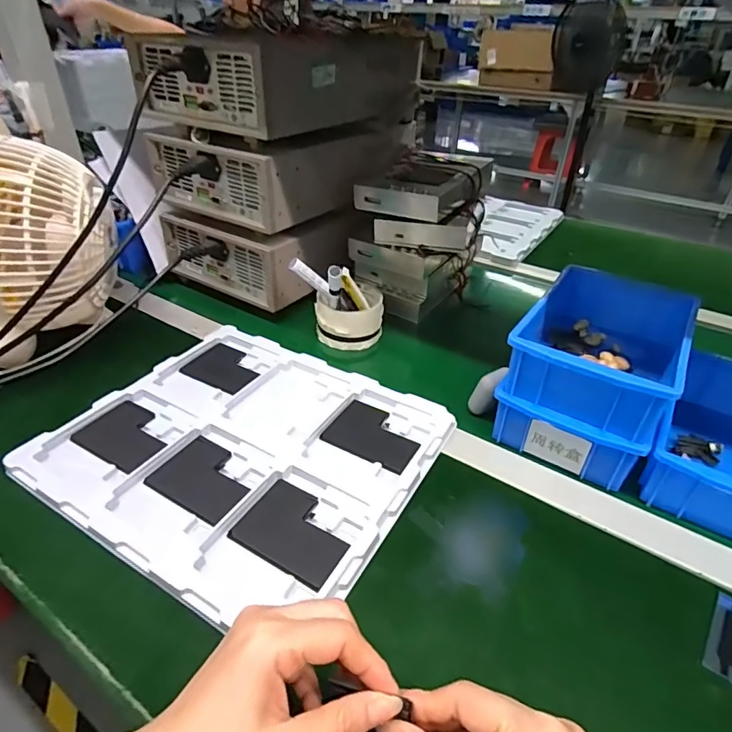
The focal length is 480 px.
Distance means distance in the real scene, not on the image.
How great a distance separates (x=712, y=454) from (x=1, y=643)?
1.377 metres

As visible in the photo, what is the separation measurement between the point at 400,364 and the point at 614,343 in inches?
11.97

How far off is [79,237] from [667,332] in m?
0.618

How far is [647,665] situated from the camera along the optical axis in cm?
31.9

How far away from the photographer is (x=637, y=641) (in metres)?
0.331

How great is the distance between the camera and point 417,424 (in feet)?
1.589

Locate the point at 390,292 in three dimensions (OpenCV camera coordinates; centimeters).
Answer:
(3.4, -10.3, 67.4)

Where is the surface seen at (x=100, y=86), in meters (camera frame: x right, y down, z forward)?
(-0.705, -0.740, 1.275)

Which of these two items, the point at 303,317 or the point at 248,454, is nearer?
the point at 248,454

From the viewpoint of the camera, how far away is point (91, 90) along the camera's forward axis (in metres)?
1.263

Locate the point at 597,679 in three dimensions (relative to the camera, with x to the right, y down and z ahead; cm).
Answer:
(15.0, 20.4, 31.2)

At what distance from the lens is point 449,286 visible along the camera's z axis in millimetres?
741

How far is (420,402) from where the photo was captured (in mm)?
508

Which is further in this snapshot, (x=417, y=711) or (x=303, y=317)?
(x=303, y=317)

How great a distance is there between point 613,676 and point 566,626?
0.037 meters

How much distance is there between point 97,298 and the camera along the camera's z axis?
1.868 ft

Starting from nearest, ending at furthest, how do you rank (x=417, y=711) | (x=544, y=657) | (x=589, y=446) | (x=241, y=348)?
(x=417, y=711) → (x=544, y=657) → (x=589, y=446) → (x=241, y=348)

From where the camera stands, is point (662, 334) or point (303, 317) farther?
point (303, 317)

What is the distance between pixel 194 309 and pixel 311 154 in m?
0.312

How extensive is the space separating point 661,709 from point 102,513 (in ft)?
1.372

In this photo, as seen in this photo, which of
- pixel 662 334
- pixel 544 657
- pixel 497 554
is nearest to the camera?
pixel 544 657

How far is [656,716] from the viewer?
0.972ft

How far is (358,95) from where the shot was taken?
2.048ft
